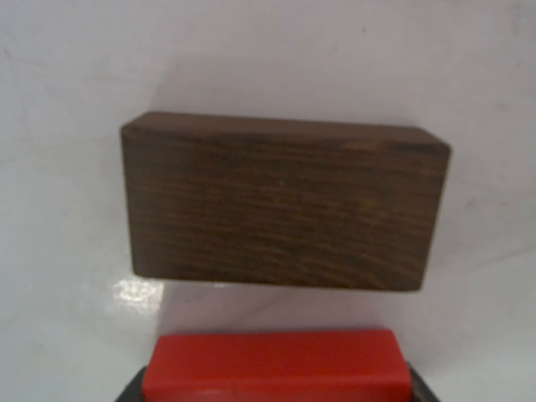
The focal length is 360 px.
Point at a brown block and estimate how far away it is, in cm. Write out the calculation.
Position in the image: (264, 202)
Edges: (126, 193), (436, 211)
Span in pixels = √((436 − 126)² + (211 − 193)²) = 311 px
Real span ≈ 5.9 cm
Distance from the camera = focal length × real span / span in pixels = 360 × 5.9 / 311 = 6.8 cm
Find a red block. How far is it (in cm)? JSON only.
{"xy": [300, 399], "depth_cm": 8.2}
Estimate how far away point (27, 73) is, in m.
0.075
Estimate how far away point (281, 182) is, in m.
0.067
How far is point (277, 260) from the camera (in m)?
0.073
